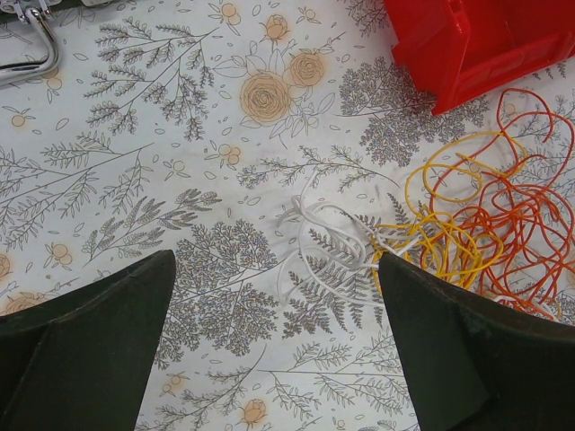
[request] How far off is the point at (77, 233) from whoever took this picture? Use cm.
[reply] 25.8 cm
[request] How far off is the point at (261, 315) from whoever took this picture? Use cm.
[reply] 27.8 cm
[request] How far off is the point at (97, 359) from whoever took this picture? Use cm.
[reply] 8.8 cm
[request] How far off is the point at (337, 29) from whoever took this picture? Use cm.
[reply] 28.0 cm
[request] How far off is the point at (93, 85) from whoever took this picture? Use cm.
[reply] 25.6 cm
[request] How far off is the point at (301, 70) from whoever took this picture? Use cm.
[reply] 27.7 cm
